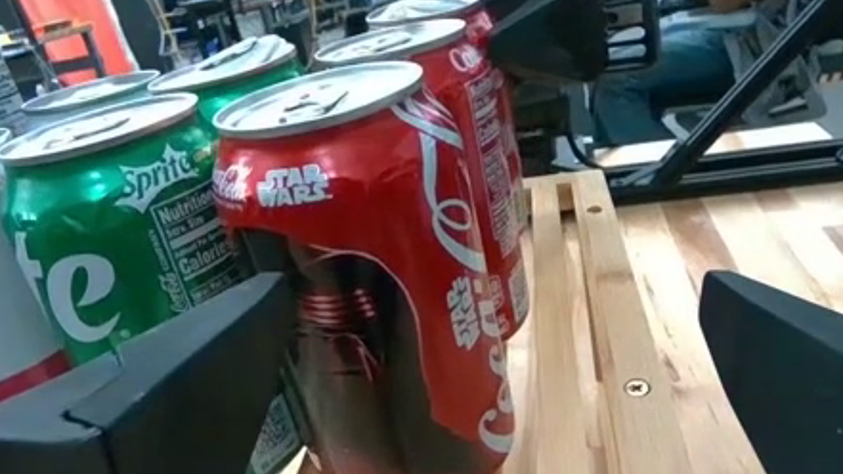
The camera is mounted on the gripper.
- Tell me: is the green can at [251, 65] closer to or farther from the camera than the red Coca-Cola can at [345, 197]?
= farther
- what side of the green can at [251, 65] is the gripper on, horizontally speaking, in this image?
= right
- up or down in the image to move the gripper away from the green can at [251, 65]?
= down
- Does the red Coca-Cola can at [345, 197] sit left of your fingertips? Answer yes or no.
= yes
